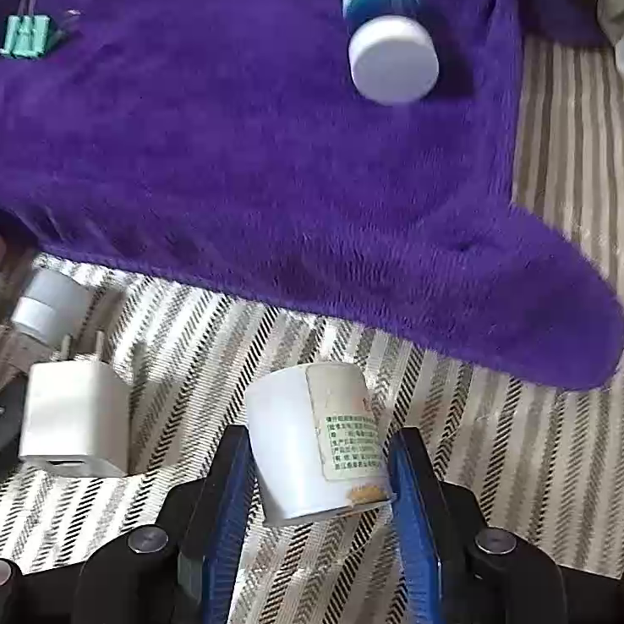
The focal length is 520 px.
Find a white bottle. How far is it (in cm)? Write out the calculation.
Position in the image: (316, 444)
Opposite edges: (300, 365), (332, 519)
Apparent size = sqrt((332 - 300)^2 + (519 - 365)^2) = 157 px
Actual size: about 3.3 cm
Depth = focal length * actual size / apparent size = 520 * 3.3 / 157 = 10.9 cm
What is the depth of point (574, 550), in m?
0.125
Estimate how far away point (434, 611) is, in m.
0.070
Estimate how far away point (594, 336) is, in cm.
13.9
